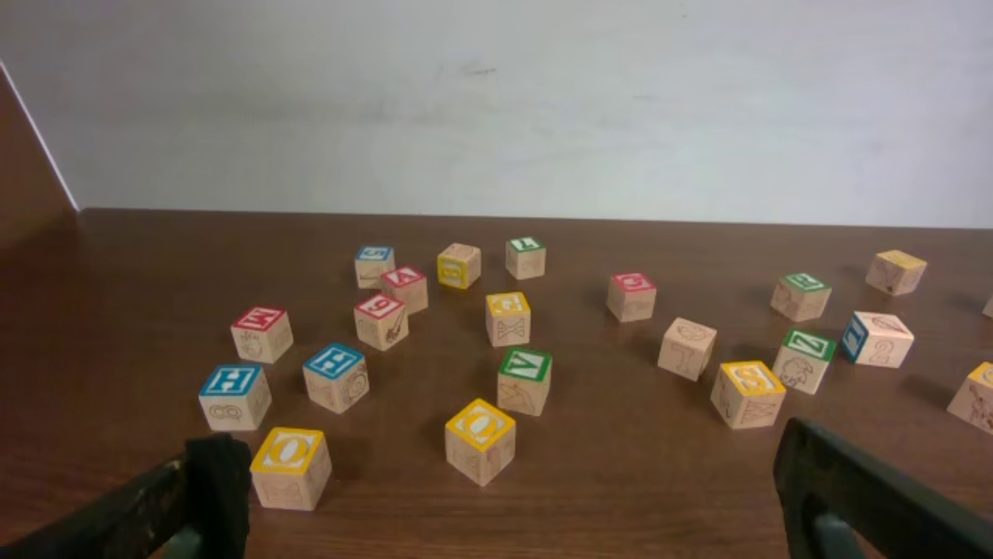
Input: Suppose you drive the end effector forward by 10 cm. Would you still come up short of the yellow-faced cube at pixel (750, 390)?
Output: Yes.
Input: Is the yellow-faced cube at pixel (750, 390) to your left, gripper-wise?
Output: No.
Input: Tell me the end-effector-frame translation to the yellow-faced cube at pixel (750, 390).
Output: Right by 16.3 cm, down by 13.3 cm and forward by 18.7 cm.
